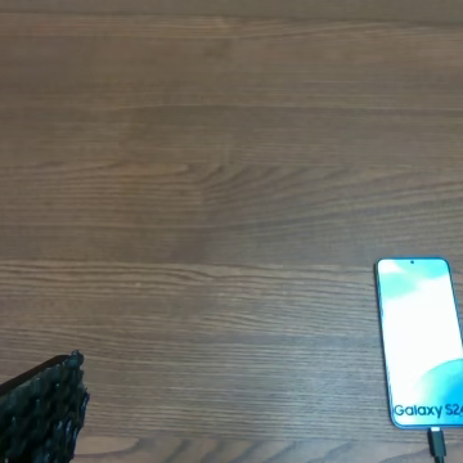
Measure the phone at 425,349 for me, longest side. 156 millimetres, roughly.
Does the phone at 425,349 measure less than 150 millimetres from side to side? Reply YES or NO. YES
